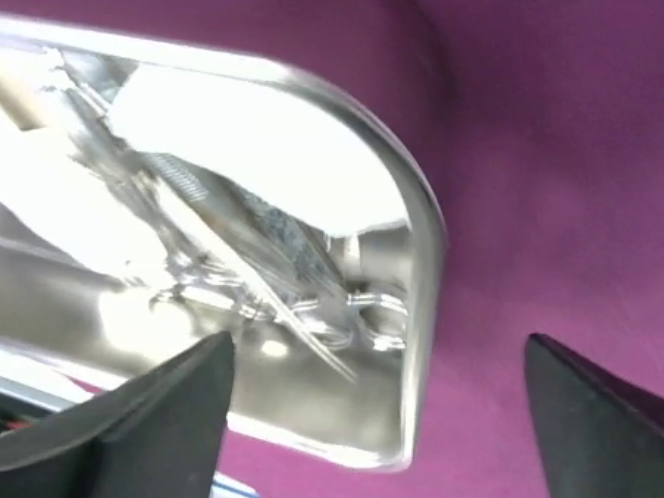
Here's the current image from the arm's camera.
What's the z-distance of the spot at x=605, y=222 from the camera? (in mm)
137 mm.
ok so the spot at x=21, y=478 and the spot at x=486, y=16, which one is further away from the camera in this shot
The spot at x=486, y=16.
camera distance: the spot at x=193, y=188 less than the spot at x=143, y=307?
Yes.
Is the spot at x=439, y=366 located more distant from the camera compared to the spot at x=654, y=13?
Yes.
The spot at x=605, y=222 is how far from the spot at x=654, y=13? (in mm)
53 mm.
